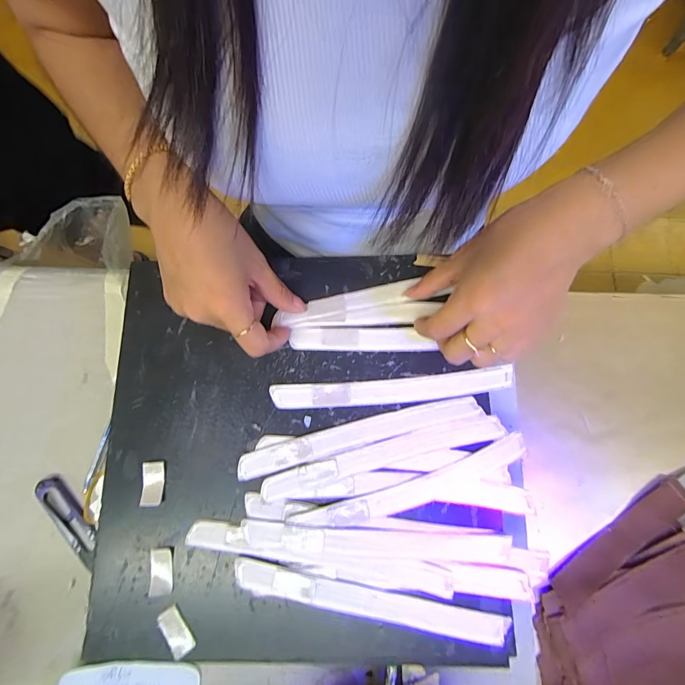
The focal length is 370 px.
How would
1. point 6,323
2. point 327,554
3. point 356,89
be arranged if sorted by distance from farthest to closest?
point 6,323 > point 327,554 > point 356,89

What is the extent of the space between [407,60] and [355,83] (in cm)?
2.5

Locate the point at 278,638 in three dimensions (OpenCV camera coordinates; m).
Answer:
(-0.045, 0.209, 0.259)

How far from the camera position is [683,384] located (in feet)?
1.120

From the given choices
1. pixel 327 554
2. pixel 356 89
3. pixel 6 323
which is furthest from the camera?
pixel 6 323

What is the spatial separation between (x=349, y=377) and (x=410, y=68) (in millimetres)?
205

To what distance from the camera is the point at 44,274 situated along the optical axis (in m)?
0.372

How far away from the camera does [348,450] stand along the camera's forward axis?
283 mm

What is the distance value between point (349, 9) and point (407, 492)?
28.6 centimetres

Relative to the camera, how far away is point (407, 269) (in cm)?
32.2

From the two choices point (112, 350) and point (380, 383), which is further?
point (112, 350)

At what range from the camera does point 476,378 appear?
0.296 metres

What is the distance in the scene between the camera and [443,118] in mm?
173

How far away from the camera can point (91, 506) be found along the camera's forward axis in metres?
0.318

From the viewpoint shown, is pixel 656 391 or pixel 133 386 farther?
pixel 656 391

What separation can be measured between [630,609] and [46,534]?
477 millimetres

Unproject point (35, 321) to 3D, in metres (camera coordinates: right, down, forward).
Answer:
(-0.302, -0.021, 0.362)

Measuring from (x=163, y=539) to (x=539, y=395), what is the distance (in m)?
0.336

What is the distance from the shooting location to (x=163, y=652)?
25.4cm

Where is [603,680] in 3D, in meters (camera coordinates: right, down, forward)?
(0.192, 0.248, 0.270)

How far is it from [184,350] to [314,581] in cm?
20.3

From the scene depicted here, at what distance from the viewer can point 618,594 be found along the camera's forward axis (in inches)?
11.27
